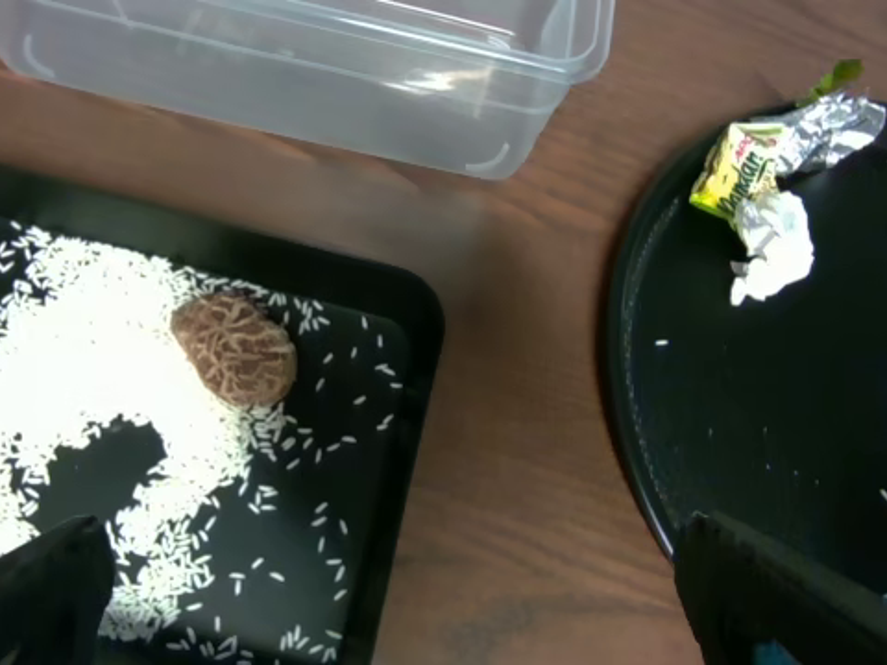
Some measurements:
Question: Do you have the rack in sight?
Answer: No

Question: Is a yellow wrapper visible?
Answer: Yes

